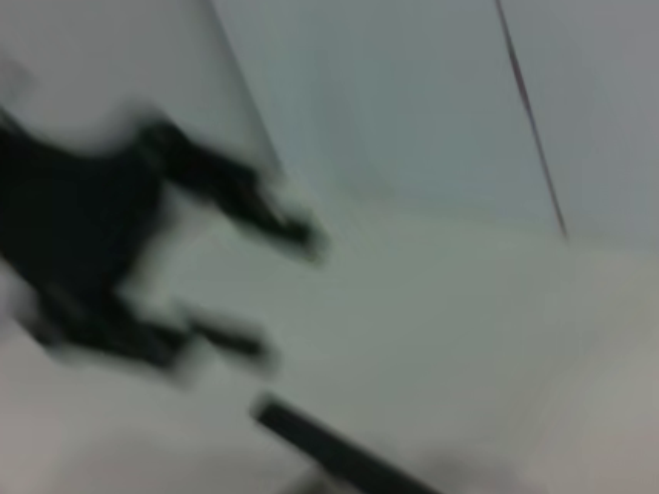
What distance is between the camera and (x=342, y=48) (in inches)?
31.04

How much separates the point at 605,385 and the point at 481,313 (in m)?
0.115

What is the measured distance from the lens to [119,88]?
91.0 centimetres

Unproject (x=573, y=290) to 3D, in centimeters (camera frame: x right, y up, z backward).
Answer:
(15.4, -2.7, -59.6)

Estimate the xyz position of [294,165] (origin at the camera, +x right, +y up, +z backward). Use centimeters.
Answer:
(-3.6, 8.4, -96.0)

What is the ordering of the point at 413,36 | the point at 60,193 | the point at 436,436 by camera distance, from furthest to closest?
1. the point at 413,36
2. the point at 436,436
3. the point at 60,193

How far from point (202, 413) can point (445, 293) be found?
182mm

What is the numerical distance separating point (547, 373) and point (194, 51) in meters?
0.561

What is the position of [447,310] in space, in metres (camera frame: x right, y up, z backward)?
(0.078, -0.042, -0.619)

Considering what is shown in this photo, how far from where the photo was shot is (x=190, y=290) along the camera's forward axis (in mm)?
772

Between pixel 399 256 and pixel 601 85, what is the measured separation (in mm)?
200

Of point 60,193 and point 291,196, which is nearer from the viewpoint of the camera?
point 60,193

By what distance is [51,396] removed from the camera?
69.7 centimetres

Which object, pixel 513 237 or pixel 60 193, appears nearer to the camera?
pixel 60 193

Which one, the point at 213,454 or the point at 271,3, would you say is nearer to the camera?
the point at 213,454

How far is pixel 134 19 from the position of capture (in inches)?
35.61

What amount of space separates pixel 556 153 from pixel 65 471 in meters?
0.391

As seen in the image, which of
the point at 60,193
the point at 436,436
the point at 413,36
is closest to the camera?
the point at 60,193

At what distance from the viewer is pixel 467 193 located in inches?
29.45

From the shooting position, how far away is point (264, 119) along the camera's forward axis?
971 millimetres

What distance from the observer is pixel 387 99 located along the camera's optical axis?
30.47 inches

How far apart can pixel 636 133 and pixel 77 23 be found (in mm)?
537

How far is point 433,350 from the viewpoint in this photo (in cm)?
58.3
